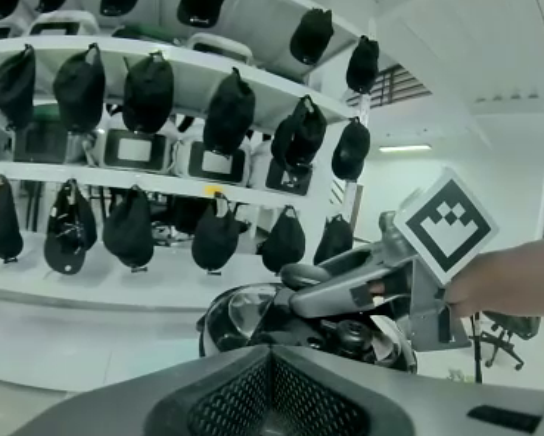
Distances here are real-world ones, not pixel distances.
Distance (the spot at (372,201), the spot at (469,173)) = 6.5 feet
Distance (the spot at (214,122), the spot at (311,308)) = 2.0 feet
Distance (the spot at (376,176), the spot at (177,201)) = 14.0 feet
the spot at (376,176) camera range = 15.2 feet
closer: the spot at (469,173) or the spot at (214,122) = the spot at (214,122)
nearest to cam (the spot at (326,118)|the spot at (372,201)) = the spot at (326,118)
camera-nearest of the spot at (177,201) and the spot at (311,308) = the spot at (311,308)
